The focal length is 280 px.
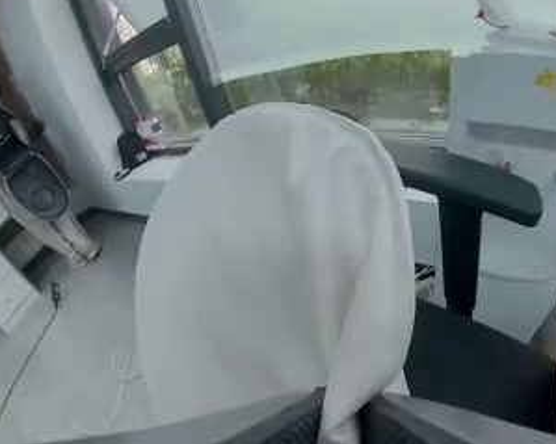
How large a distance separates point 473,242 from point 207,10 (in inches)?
56.76

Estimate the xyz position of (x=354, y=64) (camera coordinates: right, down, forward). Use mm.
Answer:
(273, -630, 1015)

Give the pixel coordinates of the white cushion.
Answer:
(268,277)

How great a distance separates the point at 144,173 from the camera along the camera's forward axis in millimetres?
1772

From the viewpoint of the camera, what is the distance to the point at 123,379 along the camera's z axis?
1.094 meters

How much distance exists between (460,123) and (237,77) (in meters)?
1.199

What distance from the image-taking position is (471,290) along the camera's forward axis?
1.199 feet

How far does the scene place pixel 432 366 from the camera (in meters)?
0.345

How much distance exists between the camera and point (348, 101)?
1134mm

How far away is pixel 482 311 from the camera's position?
0.550 metres

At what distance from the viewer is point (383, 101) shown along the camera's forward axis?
3.430 ft

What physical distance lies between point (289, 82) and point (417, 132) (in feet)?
1.992

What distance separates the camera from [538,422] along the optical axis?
0.226 m

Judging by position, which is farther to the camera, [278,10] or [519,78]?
[278,10]

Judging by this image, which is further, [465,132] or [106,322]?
[106,322]

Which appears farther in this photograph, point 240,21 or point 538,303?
point 240,21

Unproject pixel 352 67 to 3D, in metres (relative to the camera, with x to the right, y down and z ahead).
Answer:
(0.269, -0.620, 1.029)

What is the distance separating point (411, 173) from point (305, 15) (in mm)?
987
